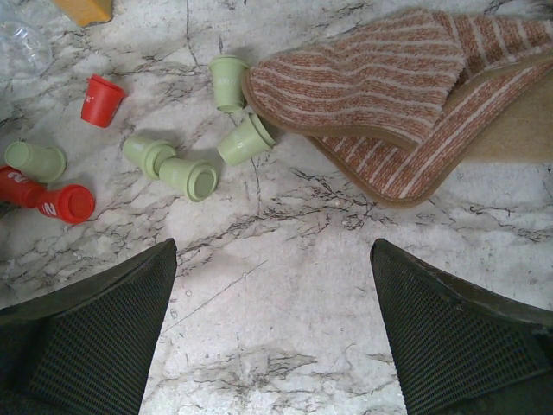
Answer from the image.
measured fingertip distance to the striped cloth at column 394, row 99	6.4 inches
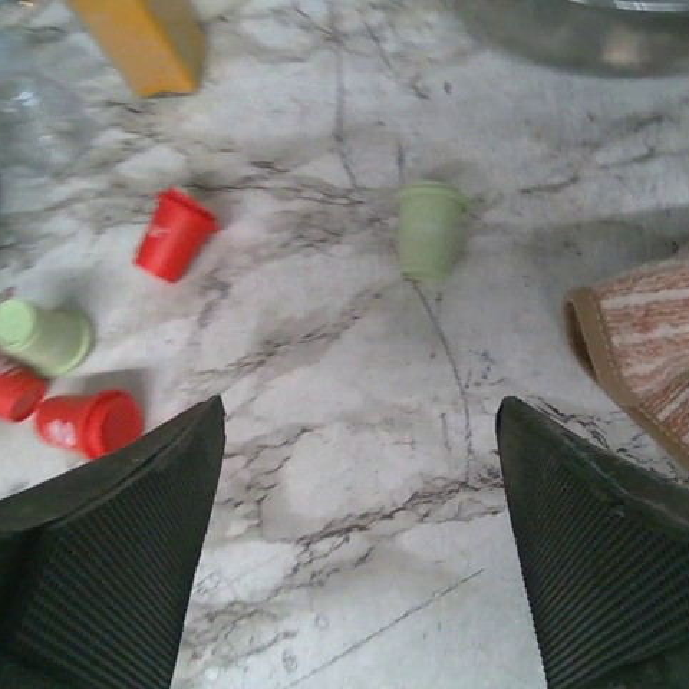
measured fingertip distance to the striped cloth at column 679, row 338	5.2 inches
